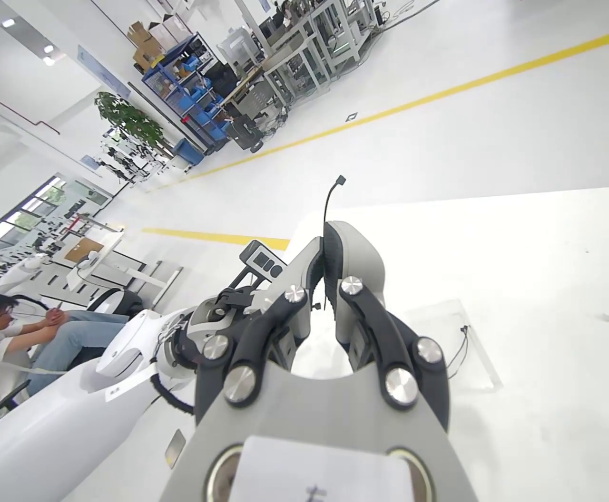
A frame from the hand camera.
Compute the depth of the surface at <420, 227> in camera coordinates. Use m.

About 0.404 m.

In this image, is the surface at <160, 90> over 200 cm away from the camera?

Yep.

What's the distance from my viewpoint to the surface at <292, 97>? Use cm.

About 385.0 cm.

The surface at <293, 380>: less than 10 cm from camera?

Yep.

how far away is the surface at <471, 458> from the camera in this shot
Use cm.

About 21.6 cm.

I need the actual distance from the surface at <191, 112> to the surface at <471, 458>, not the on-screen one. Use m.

About 5.700 m.

